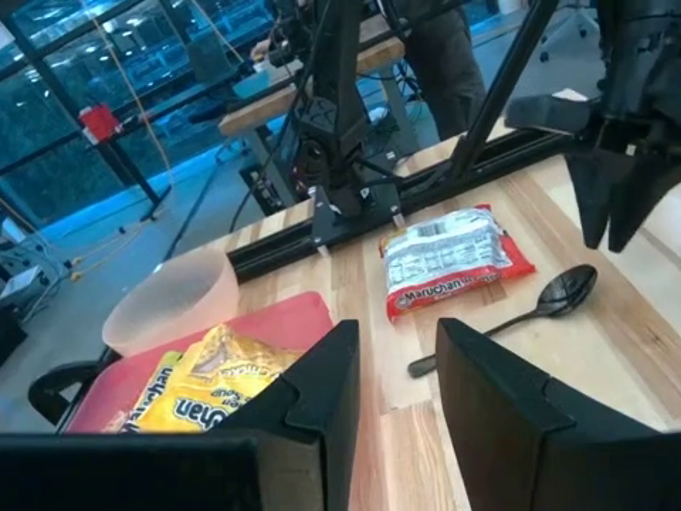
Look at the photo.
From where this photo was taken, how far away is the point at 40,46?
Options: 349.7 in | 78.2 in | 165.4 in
165.4 in
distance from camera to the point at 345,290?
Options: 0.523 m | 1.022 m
0.523 m
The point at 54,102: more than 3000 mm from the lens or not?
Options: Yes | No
Yes
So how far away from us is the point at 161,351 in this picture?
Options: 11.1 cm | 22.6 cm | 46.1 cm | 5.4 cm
46.1 cm
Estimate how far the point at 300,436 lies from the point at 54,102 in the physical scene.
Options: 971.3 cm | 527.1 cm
527.1 cm
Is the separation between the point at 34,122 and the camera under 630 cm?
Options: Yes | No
Yes
